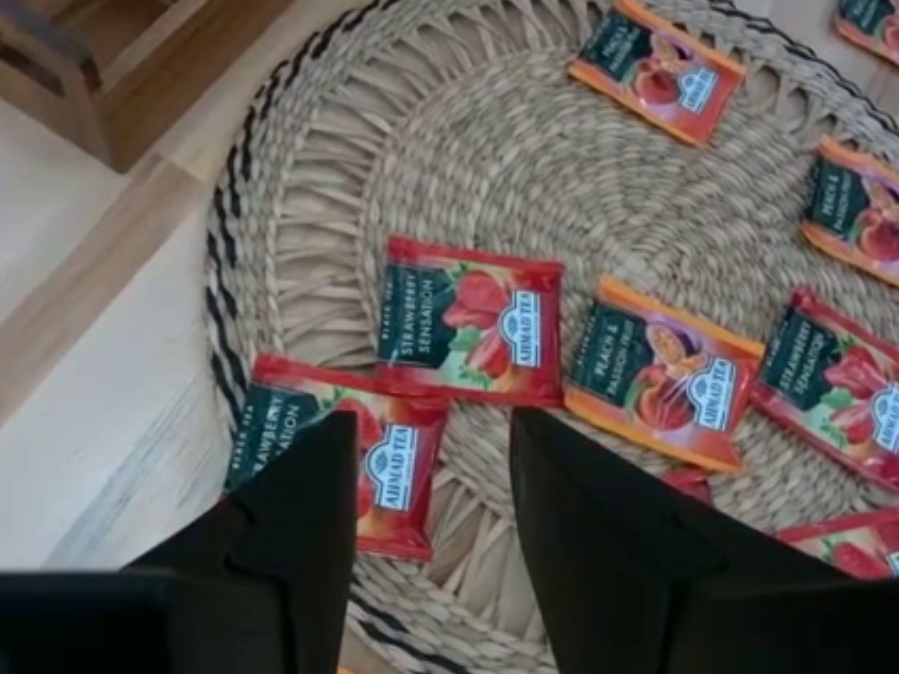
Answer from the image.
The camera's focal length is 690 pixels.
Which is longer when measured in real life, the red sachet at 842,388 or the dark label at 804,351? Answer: the red sachet
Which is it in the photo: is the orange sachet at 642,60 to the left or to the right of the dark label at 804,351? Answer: left
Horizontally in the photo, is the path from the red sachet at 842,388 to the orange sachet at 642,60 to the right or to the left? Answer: left
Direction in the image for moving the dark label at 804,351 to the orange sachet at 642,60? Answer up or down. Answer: up
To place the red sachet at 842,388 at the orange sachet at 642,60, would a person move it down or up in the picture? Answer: up
